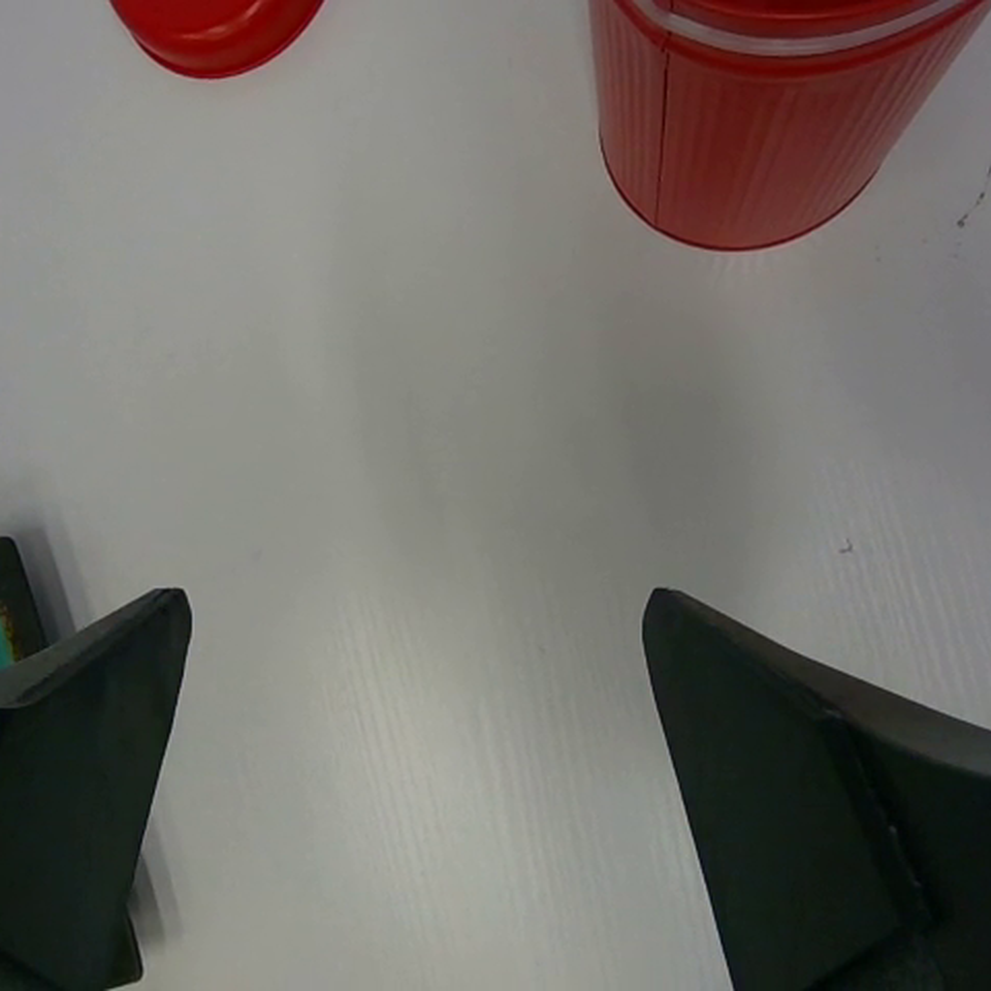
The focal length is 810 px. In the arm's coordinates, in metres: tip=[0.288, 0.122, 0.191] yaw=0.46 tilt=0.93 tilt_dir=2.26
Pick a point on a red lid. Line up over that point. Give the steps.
Red lid: at (205, 40)
Going straight down, the gripper lands at: (551, 565)
Error right in the picture: about -0.137 m
Error up in the picture: about 0.221 m
Picture right, in the arm's axes = (cos(yaw), sin(yaw)) = (cos(0.46), sin(0.46)) = (0.896, 0.444)
Picture up, in the arm's axes = (-sin(yaw), cos(yaw)) = (-0.444, 0.896)
Move = error right * picture right + error up * picture up = -0.137 * (0.896, 0.444) + 0.221 * (-0.444, 0.896) = (-0.221, 0.137) m
Target = tip + move = (0.288, 0.122) + (-0.221, 0.137) = (0.067, 0.259) m
Length of the move = sqrt((-0.221)^2 + 0.137^2) = 0.260 m
Lined up before the move (within 0.02 m)? 0.260 >= 0.02, so no
